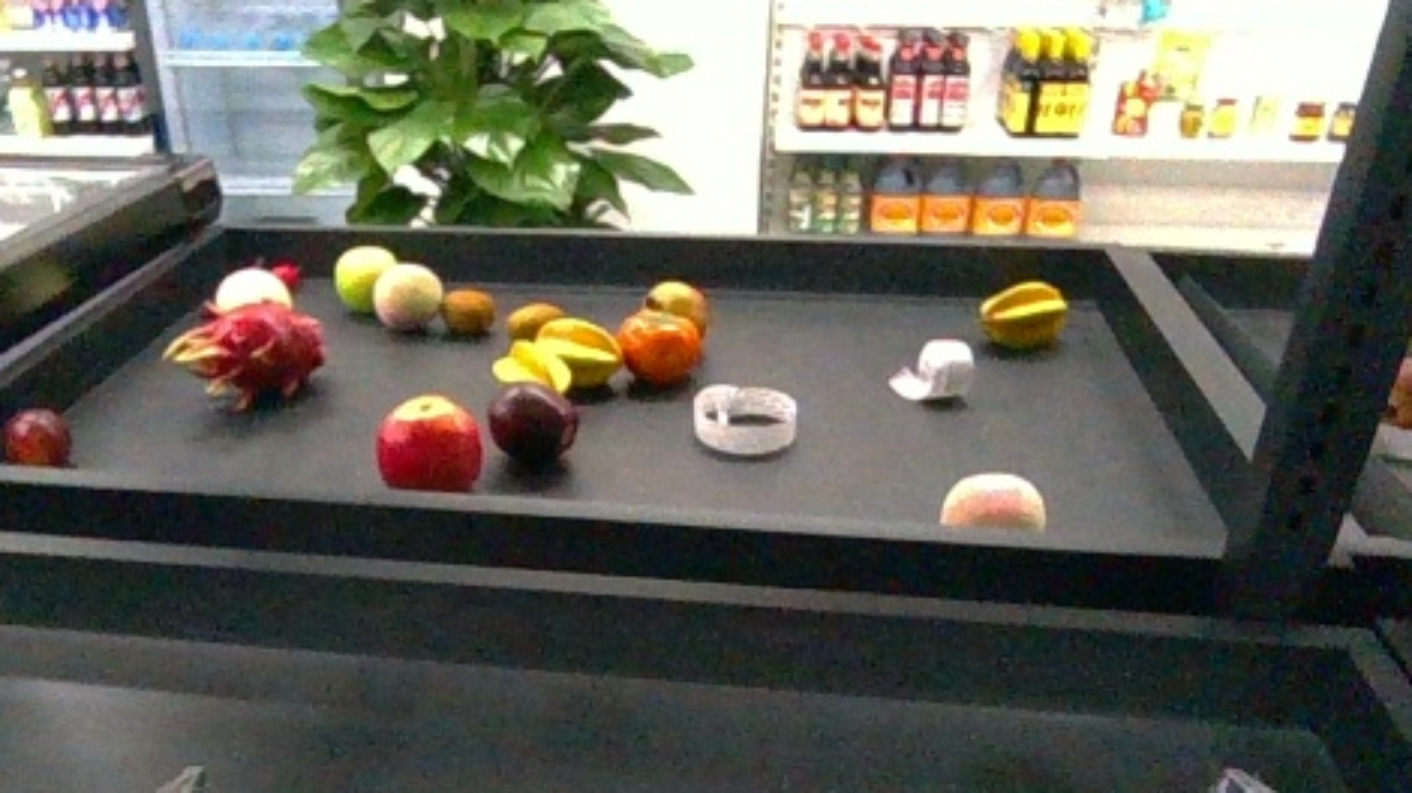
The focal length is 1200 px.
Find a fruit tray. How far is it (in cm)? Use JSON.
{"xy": [1110, 425], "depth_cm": 116.6}
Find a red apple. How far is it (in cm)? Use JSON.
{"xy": [428, 434], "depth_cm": 106.1}
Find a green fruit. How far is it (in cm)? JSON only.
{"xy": [356, 274], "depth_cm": 149.6}
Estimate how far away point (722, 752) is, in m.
0.76
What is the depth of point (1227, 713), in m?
0.77
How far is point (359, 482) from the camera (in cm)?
111.5
